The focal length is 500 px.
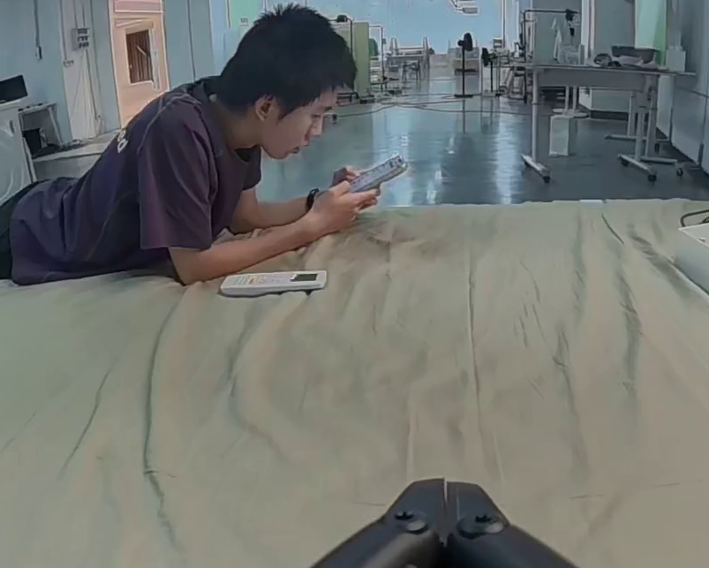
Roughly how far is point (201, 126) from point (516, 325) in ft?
1.815

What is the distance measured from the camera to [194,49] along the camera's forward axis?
656.4 centimetres

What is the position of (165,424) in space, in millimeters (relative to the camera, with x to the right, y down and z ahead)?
(-189, 136, 468)

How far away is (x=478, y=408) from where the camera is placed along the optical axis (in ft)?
1.467

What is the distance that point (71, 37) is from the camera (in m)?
6.222

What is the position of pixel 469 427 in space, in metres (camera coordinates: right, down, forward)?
(0.099, 0.129, 0.427)

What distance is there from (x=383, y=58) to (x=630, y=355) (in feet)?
21.533

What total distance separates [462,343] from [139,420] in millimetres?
355

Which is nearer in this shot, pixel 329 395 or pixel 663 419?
pixel 663 419

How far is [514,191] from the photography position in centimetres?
281.5

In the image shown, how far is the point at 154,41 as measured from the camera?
21.833ft

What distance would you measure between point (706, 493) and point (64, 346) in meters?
0.749

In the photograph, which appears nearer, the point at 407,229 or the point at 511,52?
the point at 407,229

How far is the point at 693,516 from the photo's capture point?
28.9 cm

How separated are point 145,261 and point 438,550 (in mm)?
882

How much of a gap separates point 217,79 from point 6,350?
0.549 meters

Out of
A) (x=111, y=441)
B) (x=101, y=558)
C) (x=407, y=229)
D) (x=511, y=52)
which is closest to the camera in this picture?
(x=101, y=558)

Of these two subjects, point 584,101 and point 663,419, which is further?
point 584,101

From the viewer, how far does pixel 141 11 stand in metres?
6.463

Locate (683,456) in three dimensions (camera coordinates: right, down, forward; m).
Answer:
(0.271, 0.149, 0.344)

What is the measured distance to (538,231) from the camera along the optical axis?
2.752ft

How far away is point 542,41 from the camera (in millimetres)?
5655

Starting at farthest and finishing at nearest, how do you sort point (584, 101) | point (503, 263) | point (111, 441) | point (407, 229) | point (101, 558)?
1. point (584, 101)
2. point (407, 229)
3. point (503, 263)
4. point (111, 441)
5. point (101, 558)
